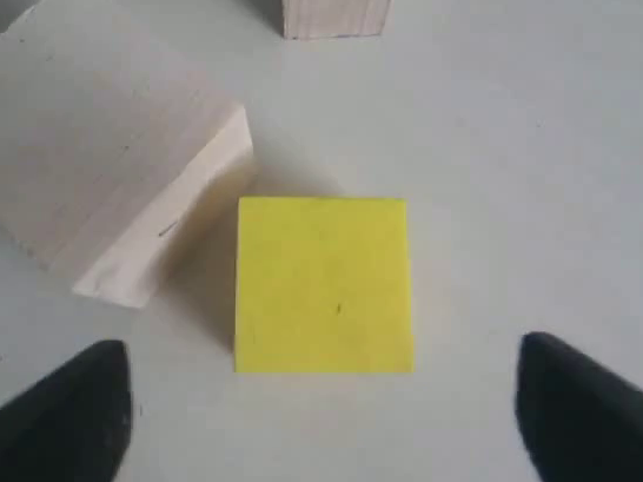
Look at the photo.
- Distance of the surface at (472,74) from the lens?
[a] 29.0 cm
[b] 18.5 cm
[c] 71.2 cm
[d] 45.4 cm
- a
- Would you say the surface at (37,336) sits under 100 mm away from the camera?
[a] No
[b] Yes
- a
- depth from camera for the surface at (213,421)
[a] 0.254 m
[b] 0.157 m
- a
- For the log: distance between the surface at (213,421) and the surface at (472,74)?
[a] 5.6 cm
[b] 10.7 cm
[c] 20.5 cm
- c
